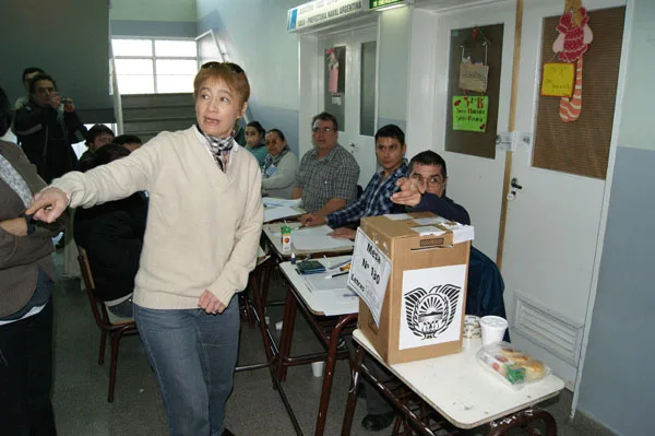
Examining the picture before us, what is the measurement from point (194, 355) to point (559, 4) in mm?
2397

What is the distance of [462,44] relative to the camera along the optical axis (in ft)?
10.7

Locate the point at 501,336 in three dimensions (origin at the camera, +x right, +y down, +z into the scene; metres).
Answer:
(0.53, 0.36, 1.49)

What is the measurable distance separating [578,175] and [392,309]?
1.63 metres

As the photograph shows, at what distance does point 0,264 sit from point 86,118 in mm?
6786

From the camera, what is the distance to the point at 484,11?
303 cm

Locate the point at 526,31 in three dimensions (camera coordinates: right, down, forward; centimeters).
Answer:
(110, -103, 272)

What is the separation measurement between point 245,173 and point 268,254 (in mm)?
1396

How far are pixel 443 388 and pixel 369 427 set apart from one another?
115 centimetres

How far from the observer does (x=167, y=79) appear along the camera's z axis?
10.9 m

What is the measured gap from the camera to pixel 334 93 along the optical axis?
4.96 metres

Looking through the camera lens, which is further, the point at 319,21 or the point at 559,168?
the point at 319,21

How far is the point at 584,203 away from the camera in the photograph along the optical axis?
7.98 feet

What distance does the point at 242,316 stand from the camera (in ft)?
11.6

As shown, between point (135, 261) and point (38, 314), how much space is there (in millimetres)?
875

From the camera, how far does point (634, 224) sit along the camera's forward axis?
207 centimetres

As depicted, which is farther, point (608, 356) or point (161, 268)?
point (608, 356)

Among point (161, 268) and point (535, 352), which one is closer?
point (161, 268)

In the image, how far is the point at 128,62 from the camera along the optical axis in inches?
409

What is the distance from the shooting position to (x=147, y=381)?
110 inches

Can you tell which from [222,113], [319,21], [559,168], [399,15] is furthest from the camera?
[319,21]

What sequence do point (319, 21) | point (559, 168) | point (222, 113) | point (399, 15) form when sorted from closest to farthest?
point (222, 113) → point (559, 168) → point (399, 15) → point (319, 21)

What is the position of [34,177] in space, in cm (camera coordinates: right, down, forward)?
(-92, -13, 155)
